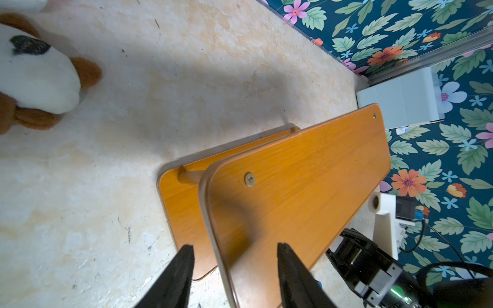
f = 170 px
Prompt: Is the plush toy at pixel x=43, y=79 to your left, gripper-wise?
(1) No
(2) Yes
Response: 2

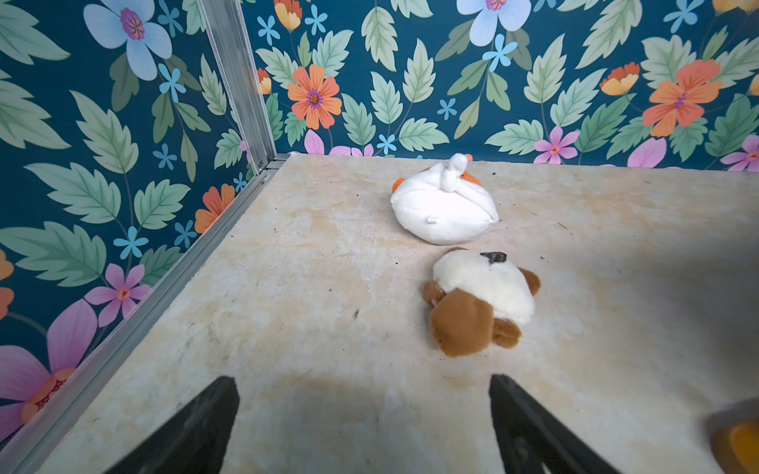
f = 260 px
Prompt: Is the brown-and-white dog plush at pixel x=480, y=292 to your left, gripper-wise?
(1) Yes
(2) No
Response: 2

